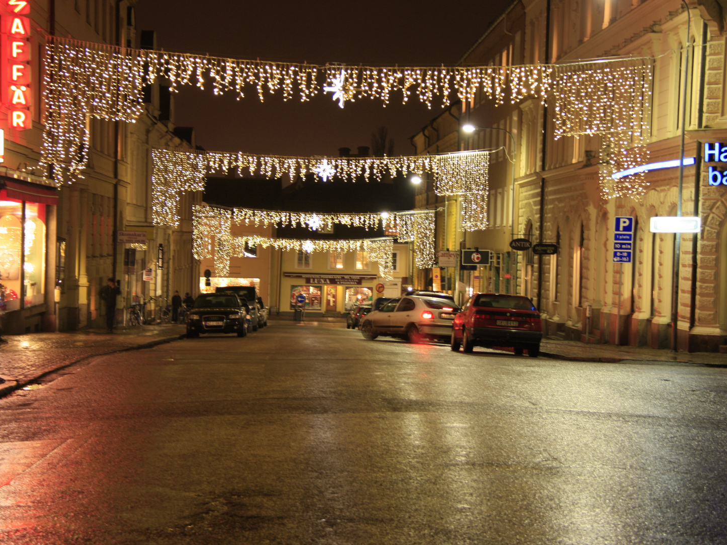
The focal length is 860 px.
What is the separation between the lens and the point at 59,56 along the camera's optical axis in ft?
72.3

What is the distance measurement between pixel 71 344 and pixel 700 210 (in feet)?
52.7

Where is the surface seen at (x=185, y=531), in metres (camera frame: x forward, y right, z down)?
(5.86, -1.21, 1.76)

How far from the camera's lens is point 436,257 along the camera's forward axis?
2227 inches

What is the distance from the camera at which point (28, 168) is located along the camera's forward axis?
2282 cm

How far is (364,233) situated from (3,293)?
5766cm

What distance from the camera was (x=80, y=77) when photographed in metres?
22.6

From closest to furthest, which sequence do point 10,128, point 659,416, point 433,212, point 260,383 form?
point 659,416 → point 260,383 → point 10,128 → point 433,212

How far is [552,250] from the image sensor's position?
30.9 m

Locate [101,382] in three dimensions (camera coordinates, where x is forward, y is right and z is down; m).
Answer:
(13.66, -4.15, 1.75)

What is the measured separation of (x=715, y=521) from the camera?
6339mm

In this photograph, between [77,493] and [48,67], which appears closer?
[77,493]

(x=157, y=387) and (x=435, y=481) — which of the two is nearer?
(x=435, y=481)

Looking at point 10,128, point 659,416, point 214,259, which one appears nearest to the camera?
point 659,416

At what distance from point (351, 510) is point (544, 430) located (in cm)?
406

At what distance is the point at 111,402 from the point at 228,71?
956 cm

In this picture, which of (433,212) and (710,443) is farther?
(433,212)

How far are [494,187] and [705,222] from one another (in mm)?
23220

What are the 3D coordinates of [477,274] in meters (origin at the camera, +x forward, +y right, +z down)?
(48.26, 6.41, 0.13)

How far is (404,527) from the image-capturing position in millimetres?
5961

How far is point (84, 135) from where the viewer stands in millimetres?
26232

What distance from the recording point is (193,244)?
58.8 meters

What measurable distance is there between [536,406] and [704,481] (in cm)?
408
